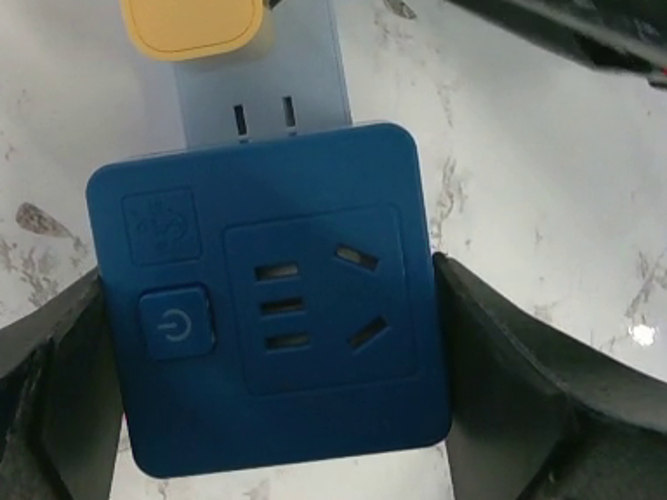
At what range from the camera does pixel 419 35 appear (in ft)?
0.723

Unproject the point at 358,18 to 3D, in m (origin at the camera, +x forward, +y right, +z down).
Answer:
(0.211, 0.008, -0.074)

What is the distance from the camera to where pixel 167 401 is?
12.3 cm

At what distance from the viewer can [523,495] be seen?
0.305 feet

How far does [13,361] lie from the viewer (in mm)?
87

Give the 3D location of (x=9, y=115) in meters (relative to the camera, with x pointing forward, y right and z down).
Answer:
(0.178, -0.089, -0.037)

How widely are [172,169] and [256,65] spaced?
59mm

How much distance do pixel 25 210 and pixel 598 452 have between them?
6.36 inches

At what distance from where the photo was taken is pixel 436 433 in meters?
0.128

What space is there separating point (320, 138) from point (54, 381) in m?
0.057

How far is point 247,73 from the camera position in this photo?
6.46 inches

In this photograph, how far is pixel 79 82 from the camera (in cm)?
18.4

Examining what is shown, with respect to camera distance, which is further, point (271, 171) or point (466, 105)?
point (466, 105)

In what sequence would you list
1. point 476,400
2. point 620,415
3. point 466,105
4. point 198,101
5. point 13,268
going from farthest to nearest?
1. point 466,105
2. point 13,268
3. point 198,101
4. point 476,400
5. point 620,415

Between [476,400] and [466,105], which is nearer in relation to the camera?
[476,400]

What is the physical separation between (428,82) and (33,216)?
129mm

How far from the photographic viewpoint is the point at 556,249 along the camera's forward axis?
0.250 m

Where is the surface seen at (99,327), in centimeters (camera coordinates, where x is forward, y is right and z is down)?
(11.4, -3.9, 1.3)

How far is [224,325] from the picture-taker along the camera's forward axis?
121mm

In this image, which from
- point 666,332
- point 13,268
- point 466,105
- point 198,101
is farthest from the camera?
point 666,332

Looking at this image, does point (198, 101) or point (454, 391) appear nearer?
point (454, 391)

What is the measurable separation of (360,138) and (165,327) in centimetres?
4.7

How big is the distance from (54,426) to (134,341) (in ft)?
0.098
